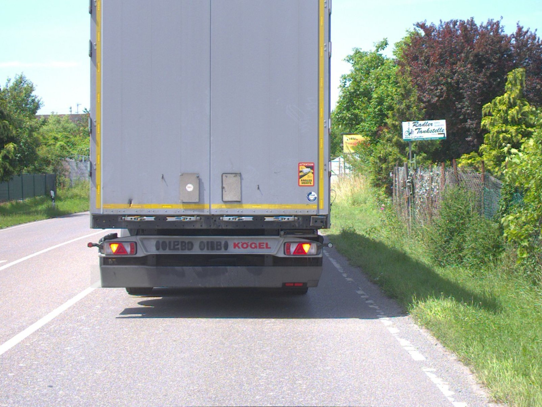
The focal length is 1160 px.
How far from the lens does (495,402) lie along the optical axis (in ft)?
26.1

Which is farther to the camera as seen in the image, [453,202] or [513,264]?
[453,202]

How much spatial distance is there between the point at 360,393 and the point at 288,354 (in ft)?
6.26

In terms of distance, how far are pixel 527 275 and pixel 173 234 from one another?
15.6 feet

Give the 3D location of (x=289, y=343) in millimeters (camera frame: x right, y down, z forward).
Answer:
(174, 1295, 10848)

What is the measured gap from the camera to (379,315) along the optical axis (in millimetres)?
12927

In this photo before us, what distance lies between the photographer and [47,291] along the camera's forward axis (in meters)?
15.5

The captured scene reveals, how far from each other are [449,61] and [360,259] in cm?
2250

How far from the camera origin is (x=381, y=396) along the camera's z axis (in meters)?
8.18

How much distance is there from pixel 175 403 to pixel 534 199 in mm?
7892

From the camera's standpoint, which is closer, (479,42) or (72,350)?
(72,350)

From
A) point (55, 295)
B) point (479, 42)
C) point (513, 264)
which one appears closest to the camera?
point (55, 295)

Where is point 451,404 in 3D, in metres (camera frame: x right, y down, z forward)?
(1.25, 1.39, 8.08)

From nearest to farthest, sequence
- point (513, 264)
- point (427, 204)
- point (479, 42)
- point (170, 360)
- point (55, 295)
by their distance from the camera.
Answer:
point (170, 360)
point (55, 295)
point (513, 264)
point (427, 204)
point (479, 42)

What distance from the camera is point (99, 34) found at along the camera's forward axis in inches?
462

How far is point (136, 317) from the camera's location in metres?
12.5

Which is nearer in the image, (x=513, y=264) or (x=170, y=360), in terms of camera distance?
(x=170, y=360)

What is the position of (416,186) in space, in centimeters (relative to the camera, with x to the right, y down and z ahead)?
(338, -40, 2695)

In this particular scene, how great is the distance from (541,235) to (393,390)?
269 inches

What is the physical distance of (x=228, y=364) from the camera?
961 centimetres

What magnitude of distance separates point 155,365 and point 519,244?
6.63 m

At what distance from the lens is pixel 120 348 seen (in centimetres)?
1042

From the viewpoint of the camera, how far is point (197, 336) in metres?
11.2
